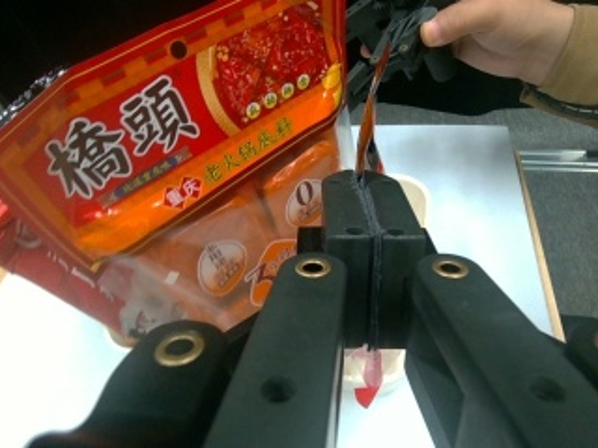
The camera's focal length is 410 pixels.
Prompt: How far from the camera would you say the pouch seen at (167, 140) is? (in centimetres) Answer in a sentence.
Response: Seen from the camera, the pouch seen at (167, 140) lies at a depth of 20.1 cm.

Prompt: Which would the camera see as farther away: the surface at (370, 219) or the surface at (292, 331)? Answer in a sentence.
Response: Comparing the surface at (292, 331) and the surface at (370, 219), the more distant object is the surface at (370, 219).

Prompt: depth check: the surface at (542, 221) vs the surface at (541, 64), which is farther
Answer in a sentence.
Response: Comparing how far the surface at (542, 221) and the surface at (541, 64) are from the camera, the farther is the surface at (542, 221).

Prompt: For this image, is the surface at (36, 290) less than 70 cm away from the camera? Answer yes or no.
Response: Yes

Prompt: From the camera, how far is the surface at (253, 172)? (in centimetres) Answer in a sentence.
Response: The photo places the surface at (253, 172) at a depth of 23.4 cm.

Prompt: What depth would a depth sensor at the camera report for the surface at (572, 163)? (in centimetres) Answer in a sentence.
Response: From where the picture was taken, the surface at (572, 163) is about 116.9 cm away.

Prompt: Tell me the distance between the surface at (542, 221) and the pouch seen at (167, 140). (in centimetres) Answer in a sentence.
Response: Taking depth into account, the surface at (542, 221) and the pouch seen at (167, 140) are 117.2 cm apart.

